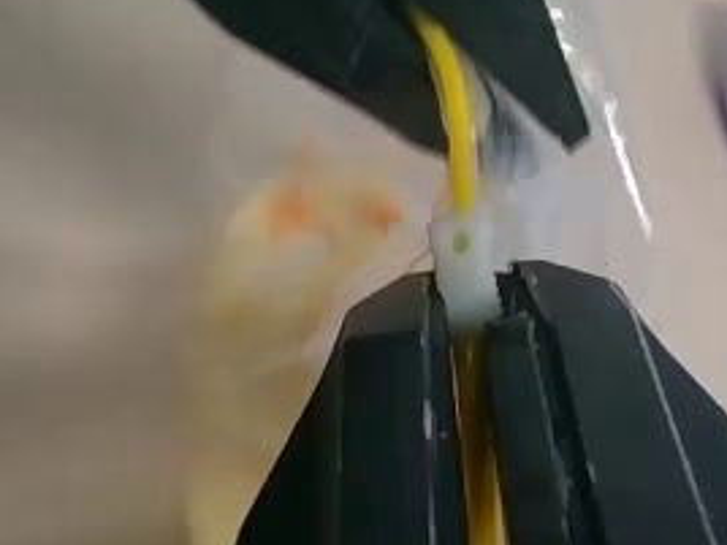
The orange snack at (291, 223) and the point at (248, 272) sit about 15 mm from each other.
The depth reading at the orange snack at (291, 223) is 211 mm.
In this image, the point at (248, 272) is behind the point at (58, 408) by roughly 31 mm.
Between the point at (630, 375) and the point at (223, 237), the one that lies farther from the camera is the point at (223, 237).
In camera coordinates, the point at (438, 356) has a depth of 78 mm.
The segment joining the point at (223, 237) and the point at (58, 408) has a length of 49 mm.
